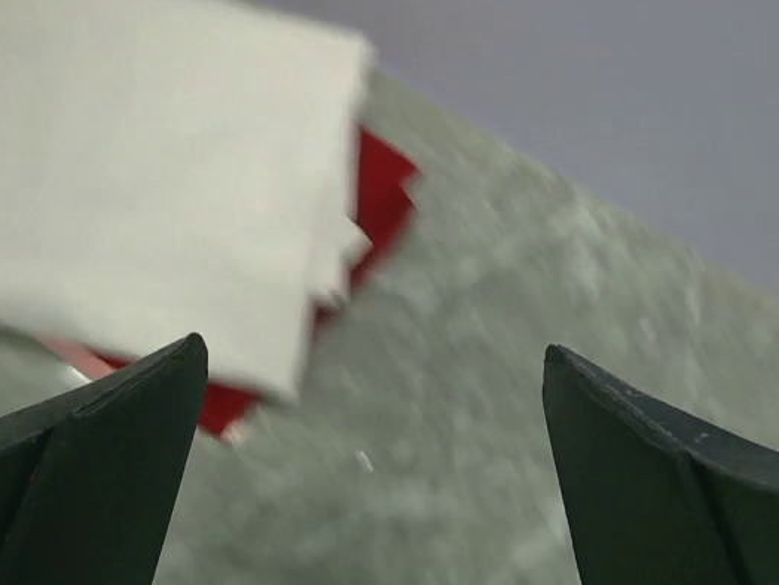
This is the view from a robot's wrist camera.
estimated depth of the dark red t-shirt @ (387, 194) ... 38.0 cm
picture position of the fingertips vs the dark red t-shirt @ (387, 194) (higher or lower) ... lower
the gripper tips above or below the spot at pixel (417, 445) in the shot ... above
